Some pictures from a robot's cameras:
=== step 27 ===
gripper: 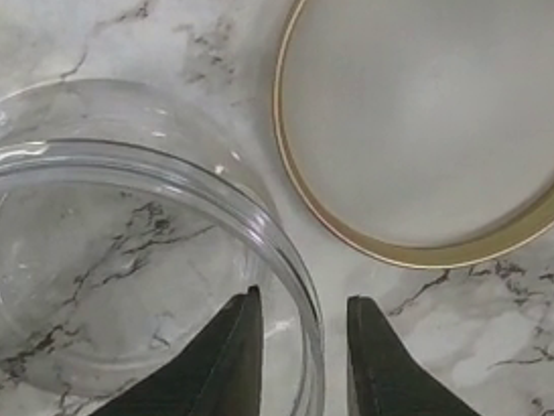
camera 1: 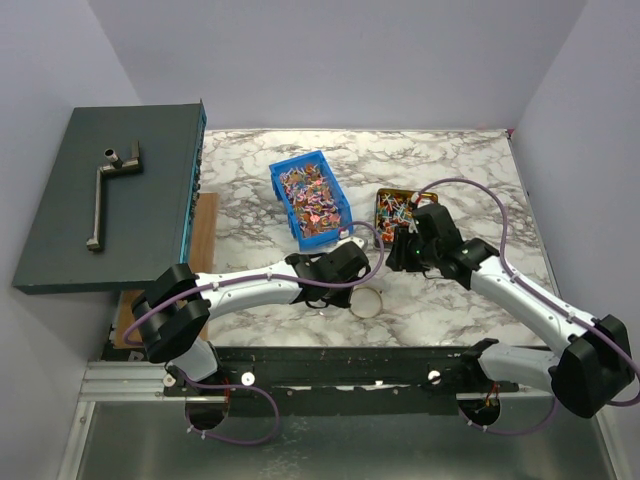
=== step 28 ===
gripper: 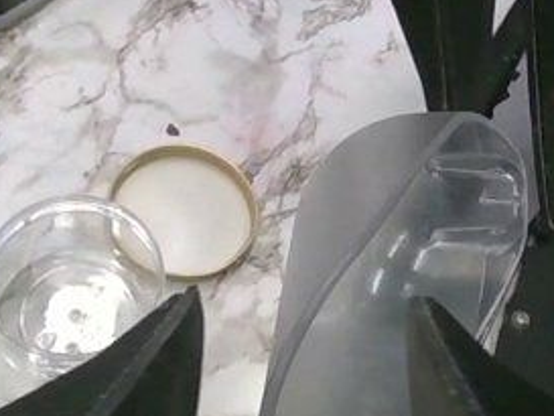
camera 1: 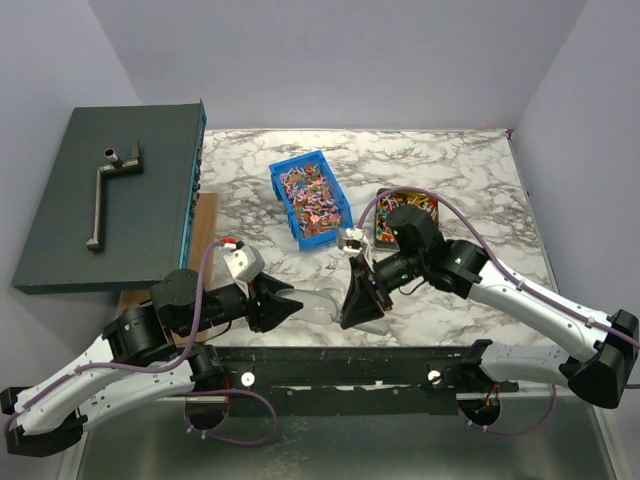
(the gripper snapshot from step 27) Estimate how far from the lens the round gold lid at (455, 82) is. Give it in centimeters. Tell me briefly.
Maybe 18.8 cm.
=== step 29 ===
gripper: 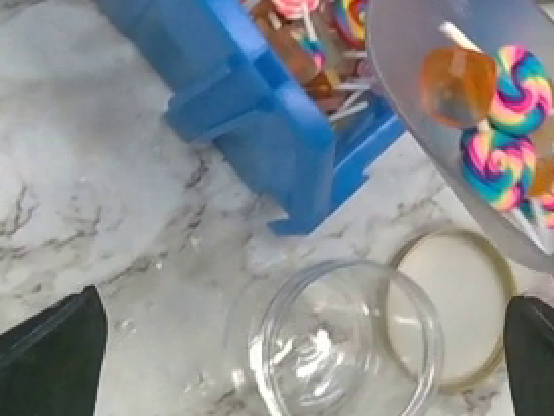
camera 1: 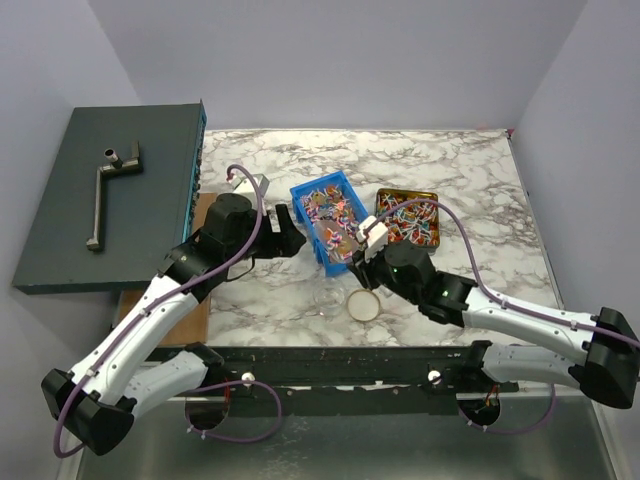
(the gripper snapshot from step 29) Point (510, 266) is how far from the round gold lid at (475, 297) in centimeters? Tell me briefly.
It comes to 2.7 cm.
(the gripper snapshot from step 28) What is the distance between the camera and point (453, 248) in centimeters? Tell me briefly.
Depth: 18.3 cm.
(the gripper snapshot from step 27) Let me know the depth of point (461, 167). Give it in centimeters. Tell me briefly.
Its depth is about 19.5 cm.
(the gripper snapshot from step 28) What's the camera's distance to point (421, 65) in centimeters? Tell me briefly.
21.1 cm from the camera.
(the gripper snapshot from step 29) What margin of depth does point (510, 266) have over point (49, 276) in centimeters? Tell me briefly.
It's 8.9 cm farther away.
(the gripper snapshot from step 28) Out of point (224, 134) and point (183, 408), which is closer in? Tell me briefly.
Point (183, 408) is closest.
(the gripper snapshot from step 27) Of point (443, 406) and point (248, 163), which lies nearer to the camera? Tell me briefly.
Closer: point (443, 406)
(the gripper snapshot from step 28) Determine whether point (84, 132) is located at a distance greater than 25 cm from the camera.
yes
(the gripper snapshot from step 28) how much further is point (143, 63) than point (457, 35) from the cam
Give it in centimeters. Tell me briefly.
Something like 30.3 cm.
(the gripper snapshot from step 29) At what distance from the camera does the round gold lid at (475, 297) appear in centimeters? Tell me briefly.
Around 42.7 cm.
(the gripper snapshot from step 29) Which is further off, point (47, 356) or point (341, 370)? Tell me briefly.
Farther: point (341, 370)
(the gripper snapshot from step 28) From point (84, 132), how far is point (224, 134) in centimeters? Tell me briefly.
Best guess: 8.4 cm.
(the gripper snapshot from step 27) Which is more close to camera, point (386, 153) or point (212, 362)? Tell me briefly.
Point (212, 362) is closest.
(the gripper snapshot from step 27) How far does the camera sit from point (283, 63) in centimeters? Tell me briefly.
About 18.0 cm from the camera.
